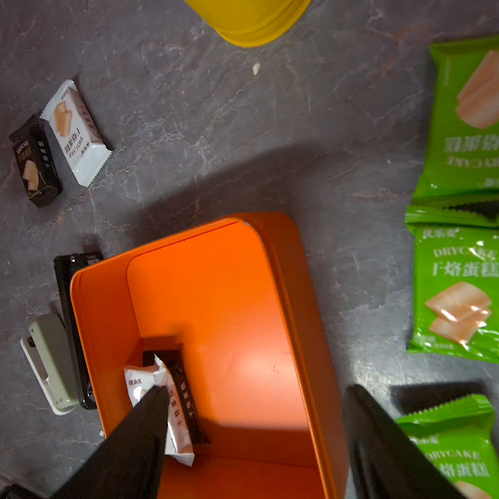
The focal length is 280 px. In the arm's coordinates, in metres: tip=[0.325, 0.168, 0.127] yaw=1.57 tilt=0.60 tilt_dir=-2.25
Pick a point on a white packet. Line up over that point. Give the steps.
White packet: pixel (150, 376)
Spot straight below the gripper: (330, 305)
Error right in the image ~ -0.139 m
Error up in the image ~ -0.067 m
Image right, in the arm's axes = (cos(yaw), sin(yaw)) = (cos(1.57), sin(1.57)) = (0.001, 1.000)
Image up, in the arm's axes = (-sin(yaw), cos(yaw)) = (-1.000, 0.001)
Move = error right * image right + error up * image up = -0.139 * (0.001, 1.000) + (-0.067) * (-1.000, 0.001) = (0.067, -0.139) m
New position = tip + move = (0.325, 0.168) + (0.067, -0.139) = (0.392, 0.029) m
Length of the move = sqrt(0.067**2 + (-0.139)**2) = 0.154 m
Lined up already (within 0.02 m)? 0.154 >= 0.02, so no
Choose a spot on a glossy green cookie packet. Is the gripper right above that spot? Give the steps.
Glossy green cookie packet: pixel (449, 430)
Spot straight below the gripper: (330, 305)
Error right in the image ~ 0.071 m
Error up in the image ~ -0.055 m
Image right, in the arm's axes = (cos(yaw), sin(yaw)) = (cos(1.57), sin(1.57)) = (0.001, 1.000)
Image up, in the arm's axes = (-sin(yaw), cos(yaw)) = (-1.000, 0.001)
Move = error right * image right + error up * image up = 0.071 * (0.001, 1.000) + (-0.055) * (-1.000, 0.001) = (0.055, 0.071) m
New position = tip + move = (0.325, 0.168) + (0.055, 0.071) = (0.380, 0.239) m
Length of the move = sqrt(0.055**2 + 0.071**2) = 0.090 m
Lined up (within 0.02 m)? 0.090 >= 0.02, so no
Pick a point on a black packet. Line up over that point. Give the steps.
Black packet: pixel (30, 146)
Spot straight below the gripper: (330, 305)
Error right in the image ~ -0.325 m
Error up in the image ~ 0.128 m
Image right, in the arm's axes = (cos(yaw), sin(yaw)) = (cos(1.57), sin(1.57)) = (0.001, 1.000)
Image up, in the arm's axes = (-sin(yaw), cos(yaw)) = (-1.000, 0.001)
Move = error right * image right + error up * image up = -0.325 * (0.001, 1.000) + 0.128 * (-1.000, 0.001) = (-0.128, -0.325) m
New position = tip + move = (0.325, 0.168) + (-0.128, -0.325) = (0.197, -0.157) m
Length of the move = sqrt((-0.128)**2 + (-0.325)**2) = 0.349 m
Lined up already (within 0.02 m)? 0.349 >= 0.02, so no
